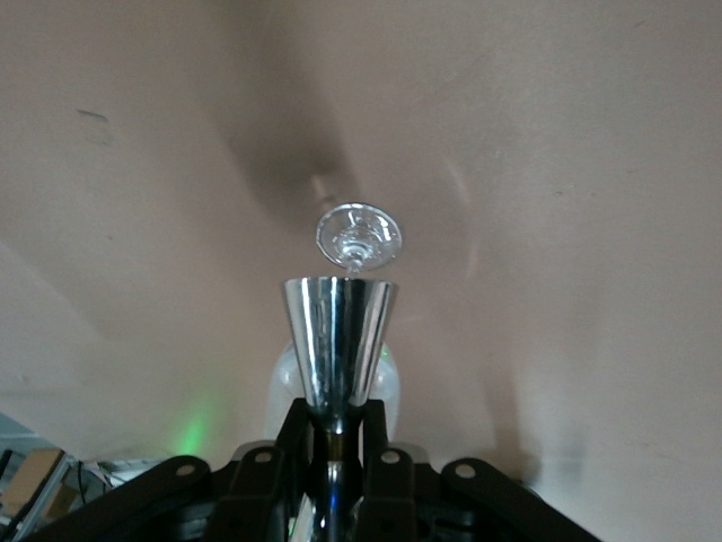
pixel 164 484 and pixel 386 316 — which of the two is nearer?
pixel 164 484

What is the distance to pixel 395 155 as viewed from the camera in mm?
302

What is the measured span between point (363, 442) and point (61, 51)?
1.001 feet

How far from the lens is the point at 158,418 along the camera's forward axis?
630mm

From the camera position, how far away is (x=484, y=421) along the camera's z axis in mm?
546

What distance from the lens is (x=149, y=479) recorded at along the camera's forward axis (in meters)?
0.107

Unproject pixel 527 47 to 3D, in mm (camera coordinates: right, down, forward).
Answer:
(93, -129, 247)

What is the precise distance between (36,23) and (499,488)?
1.134 ft

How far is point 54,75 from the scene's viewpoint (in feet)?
0.932

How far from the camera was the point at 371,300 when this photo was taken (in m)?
0.137

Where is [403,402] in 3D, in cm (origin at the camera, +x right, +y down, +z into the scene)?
(4.7, 15.4, 53.1)

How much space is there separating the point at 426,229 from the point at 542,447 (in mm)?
401

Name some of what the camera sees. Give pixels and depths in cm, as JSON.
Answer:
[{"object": "shiny metal measuring cup", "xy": [339, 344], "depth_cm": 13.5}]

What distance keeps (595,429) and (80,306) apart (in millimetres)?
610

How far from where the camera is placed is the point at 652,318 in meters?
0.390

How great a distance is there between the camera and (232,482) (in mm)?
105

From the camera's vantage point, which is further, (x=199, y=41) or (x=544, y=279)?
(x=544, y=279)

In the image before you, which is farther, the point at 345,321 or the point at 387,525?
the point at 345,321
